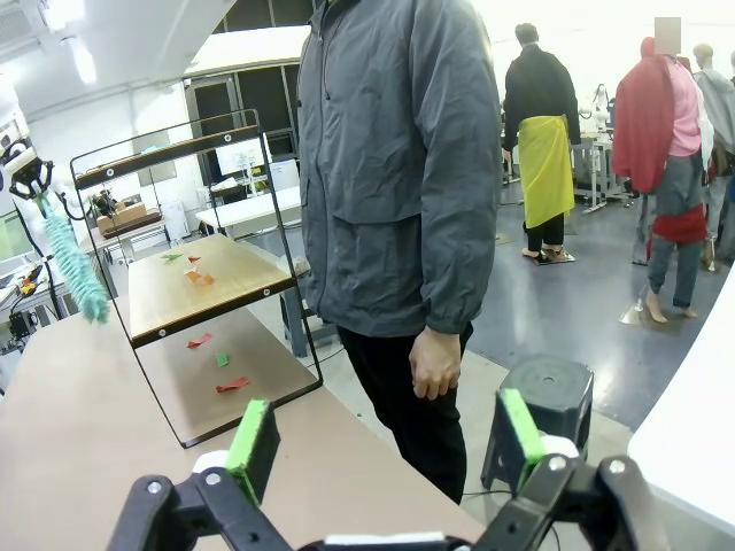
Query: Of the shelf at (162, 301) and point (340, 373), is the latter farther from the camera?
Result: Yep
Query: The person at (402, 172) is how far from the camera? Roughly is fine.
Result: Around 58 cm.
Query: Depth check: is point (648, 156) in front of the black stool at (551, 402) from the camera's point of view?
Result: Nope
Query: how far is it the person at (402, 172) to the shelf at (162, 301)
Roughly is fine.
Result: Roughly 38 cm.
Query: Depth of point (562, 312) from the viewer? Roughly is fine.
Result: Around 223 cm.
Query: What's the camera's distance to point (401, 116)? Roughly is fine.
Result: 55 cm.
